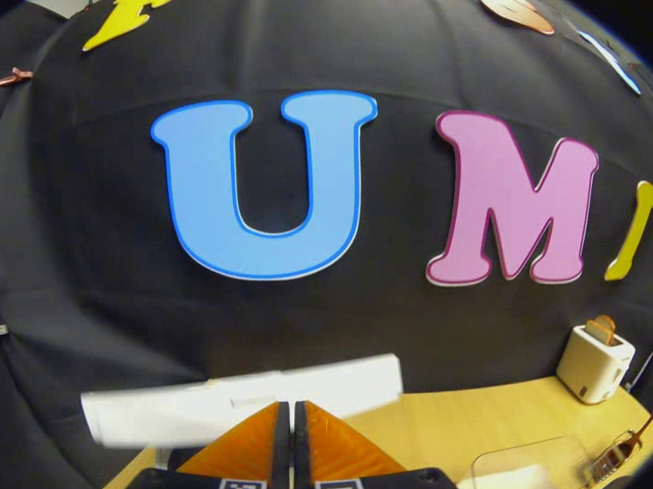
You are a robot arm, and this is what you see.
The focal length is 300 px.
Q1. Give the depth of point (135, 462) relative to the camera.
A1. Approx. 27.9 cm

Q2. Tell me the distance between the camera and point (132, 235).
A2. Approx. 42.9 cm

Q3. How far into the scene is point (453, 190), counting from the camera?
A3. Approx. 40.0 cm

Q4. Measure how far point (453, 190) and point (132, 235) are from each other.
A4. Approx. 53.3 cm

Q5. Compute the norm of the vector from point (451, 454) to point (135, 462).
A5. Approx. 57.5 cm

Q6. Depth to point (436, 200), please.
A6. Approx. 40.7 cm

Q7. What distance separates point (135, 238) from the camera?
A7. Approx. 43.1 cm

Q8. what is distance between point (253, 252) and point (436, 200)
A8. Approx. 28.7 cm

